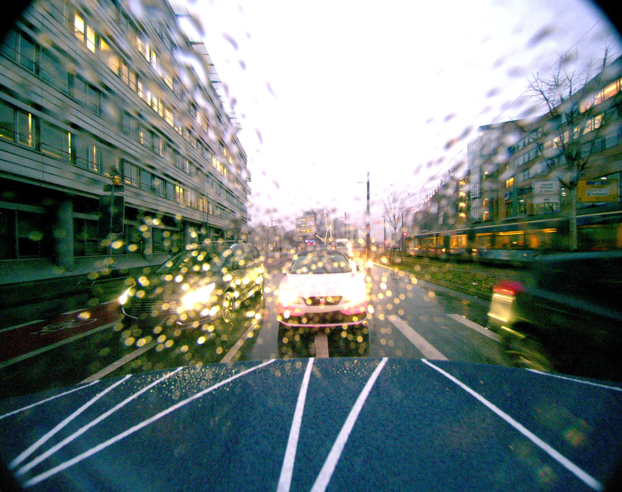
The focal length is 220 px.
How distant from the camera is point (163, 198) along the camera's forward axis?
17.9 meters

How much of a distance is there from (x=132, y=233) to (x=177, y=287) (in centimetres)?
1693

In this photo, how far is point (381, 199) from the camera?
54.9ft

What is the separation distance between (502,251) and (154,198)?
25.6 metres

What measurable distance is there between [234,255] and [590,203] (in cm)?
3160

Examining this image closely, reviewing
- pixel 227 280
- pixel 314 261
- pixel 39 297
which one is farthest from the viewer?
pixel 39 297

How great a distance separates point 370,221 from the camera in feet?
90.4

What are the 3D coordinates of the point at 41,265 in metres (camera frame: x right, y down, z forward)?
(-12.72, 0.82, 10.24)

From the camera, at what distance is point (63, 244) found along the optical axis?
10867mm

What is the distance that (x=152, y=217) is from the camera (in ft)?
60.8

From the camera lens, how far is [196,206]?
25873mm

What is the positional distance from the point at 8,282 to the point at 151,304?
10839 mm

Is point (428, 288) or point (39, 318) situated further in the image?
point (39, 318)

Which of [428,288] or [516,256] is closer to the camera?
[428,288]

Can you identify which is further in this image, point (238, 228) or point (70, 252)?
point (238, 228)

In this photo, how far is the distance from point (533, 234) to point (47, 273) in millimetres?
25545

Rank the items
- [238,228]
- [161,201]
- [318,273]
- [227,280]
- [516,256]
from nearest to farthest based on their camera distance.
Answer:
[227,280], [318,273], [516,256], [161,201], [238,228]

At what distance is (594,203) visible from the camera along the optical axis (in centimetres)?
2010

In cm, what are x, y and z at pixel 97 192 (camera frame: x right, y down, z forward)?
(-1184, -307, 1202)

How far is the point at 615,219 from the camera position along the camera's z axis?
30.6 feet

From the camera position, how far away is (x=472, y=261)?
17.7m

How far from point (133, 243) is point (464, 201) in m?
76.4

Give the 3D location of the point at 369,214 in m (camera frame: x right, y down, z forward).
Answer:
(6.36, -3.71, 24.08)
